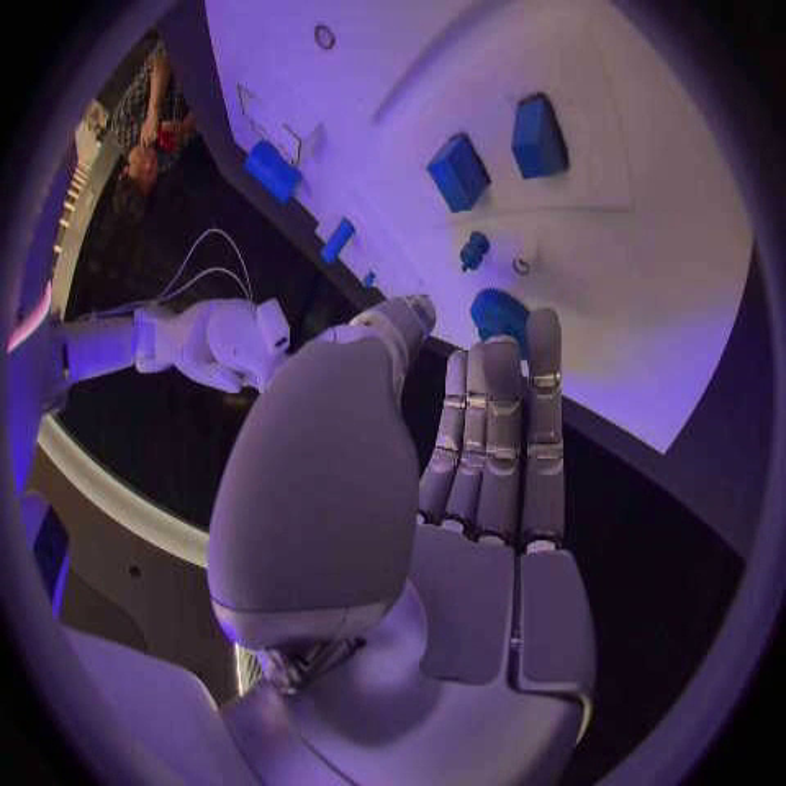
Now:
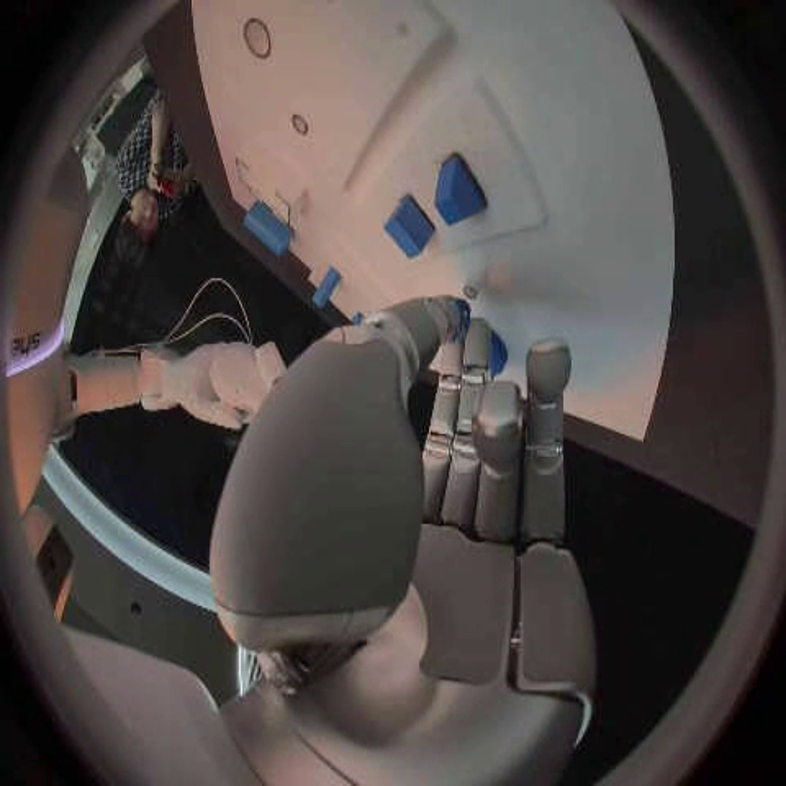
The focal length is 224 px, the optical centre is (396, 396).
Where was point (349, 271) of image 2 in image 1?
[366, 224]
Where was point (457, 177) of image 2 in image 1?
[541, 122]
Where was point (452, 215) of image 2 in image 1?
[529, 166]
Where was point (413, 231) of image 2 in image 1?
[465, 179]
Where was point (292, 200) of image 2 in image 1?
[303, 136]
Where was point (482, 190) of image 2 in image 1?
[565, 146]
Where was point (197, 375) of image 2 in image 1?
[193, 335]
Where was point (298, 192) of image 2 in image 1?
[312, 126]
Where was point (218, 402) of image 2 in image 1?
[215, 363]
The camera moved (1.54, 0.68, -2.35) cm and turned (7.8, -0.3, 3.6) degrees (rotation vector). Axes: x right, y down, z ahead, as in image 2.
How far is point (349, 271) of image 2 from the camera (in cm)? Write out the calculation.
In image 1: (366, 224)
Lens distortion: too large to triangulate
Estimated depth: about 22.7 cm
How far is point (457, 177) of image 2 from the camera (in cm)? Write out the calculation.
In image 1: (541, 122)
Lens distortion: too large to triangulate
Estimated depth: about 6.9 cm
